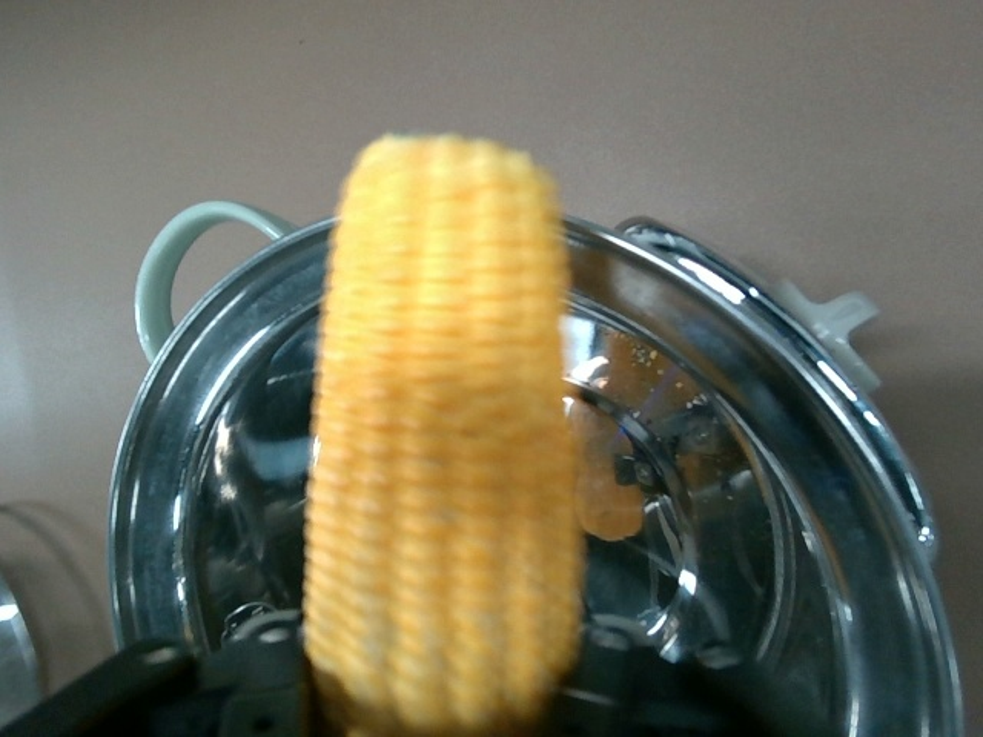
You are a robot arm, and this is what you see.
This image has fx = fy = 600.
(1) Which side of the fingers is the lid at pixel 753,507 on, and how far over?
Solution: About 8.0 cm right, I think.
